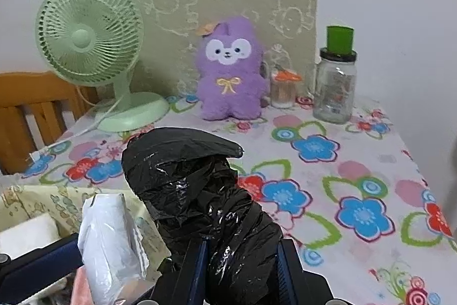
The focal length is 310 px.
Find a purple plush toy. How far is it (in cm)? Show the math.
Location: (233, 86)
Opposite edges: (197, 68), (260, 67)
Span in the image = √((260 - 197)² + (68 - 67)²) = 63 px
Actual span ≈ 12.6 cm
Depth = focal length · actual span / span in the image = 310 · 12.6 / 63 = 62.0 cm
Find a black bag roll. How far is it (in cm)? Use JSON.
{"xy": [180, 172], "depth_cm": 12.4}
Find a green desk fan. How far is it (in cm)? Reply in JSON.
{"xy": [91, 20], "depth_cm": 43.4}
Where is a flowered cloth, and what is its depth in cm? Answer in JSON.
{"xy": [344, 190], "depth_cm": 42.5}
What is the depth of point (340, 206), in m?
0.398
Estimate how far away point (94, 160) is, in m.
0.517
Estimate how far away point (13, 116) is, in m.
0.777
